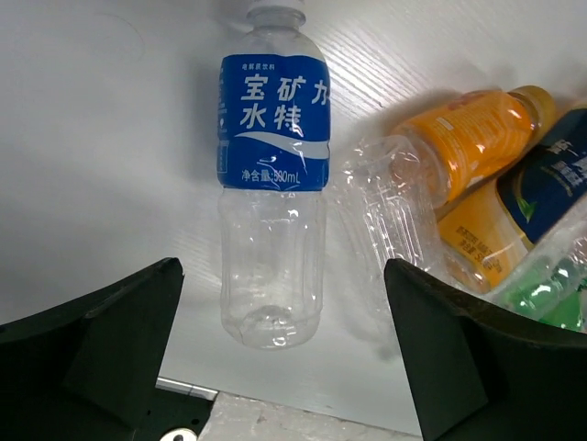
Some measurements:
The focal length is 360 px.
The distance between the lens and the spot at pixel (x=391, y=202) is 0.266 m.
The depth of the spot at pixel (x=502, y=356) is 0.066 m.
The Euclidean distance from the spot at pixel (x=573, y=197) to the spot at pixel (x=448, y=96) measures 0.116 m.
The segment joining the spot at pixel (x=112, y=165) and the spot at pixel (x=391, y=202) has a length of 0.189 m.
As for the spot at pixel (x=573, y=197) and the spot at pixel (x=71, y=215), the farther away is the spot at pixel (x=573, y=197).
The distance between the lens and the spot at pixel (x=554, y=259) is 0.297 m.
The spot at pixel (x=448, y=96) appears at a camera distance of 0.267 m.
